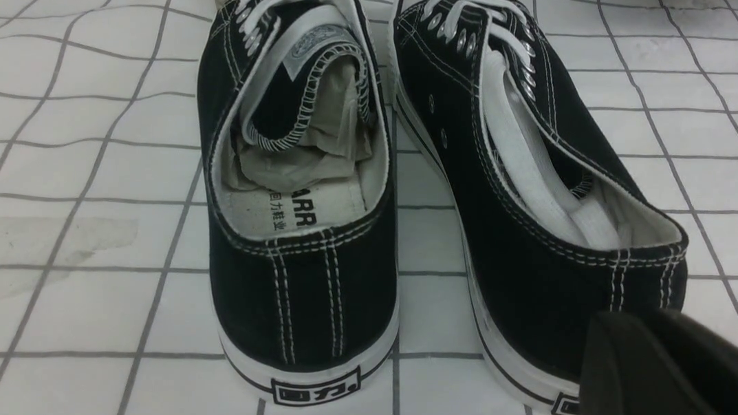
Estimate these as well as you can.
estimated 3D distance, point <149, 174> to the shoes at <311, 294>: 6.3 in
point <157, 113> vs the shoes at <311, 294> farther: point <157, 113>
spatial distance point <1, 230> to point <285, 350>: 6.5 in
point <1, 230> depth: 11.0 in
3D distance between point <194, 188> and point <157, 113>: 2.5 in
deeper object, point <730, 167> vs point <285, 350>: point <730, 167>
point <730, 167> to point <107, 401> dist: 12.0 in
point <149, 174> depth value: 12.0 in
